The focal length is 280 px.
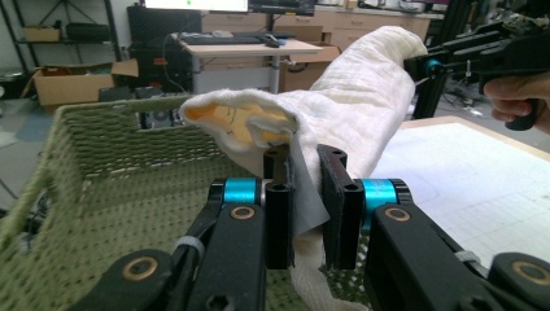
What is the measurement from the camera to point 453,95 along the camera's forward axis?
10.604ft

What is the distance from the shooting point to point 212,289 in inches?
1.89

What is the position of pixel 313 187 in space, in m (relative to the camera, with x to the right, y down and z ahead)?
(0.012, 0.010, 0.091)

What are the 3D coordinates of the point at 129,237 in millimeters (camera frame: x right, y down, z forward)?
(-174, 98, 334)

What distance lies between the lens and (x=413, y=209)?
71 millimetres

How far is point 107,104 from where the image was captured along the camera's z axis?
386 millimetres

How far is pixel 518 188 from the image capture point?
48.9 centimetres

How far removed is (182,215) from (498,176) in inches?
22.04

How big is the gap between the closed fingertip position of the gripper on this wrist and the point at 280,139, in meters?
0.02

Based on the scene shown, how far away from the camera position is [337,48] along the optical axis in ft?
8.46

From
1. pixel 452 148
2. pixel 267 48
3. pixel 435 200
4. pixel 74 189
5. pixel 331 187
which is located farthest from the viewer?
pixel 267 48

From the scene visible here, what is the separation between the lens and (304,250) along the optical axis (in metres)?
0.09

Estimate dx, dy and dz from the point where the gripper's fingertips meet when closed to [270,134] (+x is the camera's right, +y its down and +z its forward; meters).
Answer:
(-0.012, -0.017, 0.014)

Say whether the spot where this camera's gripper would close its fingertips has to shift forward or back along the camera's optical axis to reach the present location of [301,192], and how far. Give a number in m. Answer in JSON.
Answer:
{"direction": "back", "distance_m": 0.022}

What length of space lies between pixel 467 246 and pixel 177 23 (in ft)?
9.59

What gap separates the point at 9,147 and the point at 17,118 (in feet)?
1.57

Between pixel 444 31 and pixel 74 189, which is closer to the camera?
pixel 74 189

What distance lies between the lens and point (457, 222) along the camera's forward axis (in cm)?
40.0

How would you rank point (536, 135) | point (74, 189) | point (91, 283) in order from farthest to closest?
point (536, 135) → point (74, 189) → point (91, 283)

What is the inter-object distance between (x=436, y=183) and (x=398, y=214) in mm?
486

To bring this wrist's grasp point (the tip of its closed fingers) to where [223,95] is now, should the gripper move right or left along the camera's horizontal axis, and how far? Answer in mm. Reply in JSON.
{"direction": "left", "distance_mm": 33}

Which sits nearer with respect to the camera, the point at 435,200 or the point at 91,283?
the point at 91,283

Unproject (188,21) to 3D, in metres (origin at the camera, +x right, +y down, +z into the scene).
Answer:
(-0.548, -0.851, 1.774)

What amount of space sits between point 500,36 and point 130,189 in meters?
0.48

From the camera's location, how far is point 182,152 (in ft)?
1.52

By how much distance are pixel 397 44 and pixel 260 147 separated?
0.23 metres

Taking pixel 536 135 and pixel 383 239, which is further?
pixel 536 135
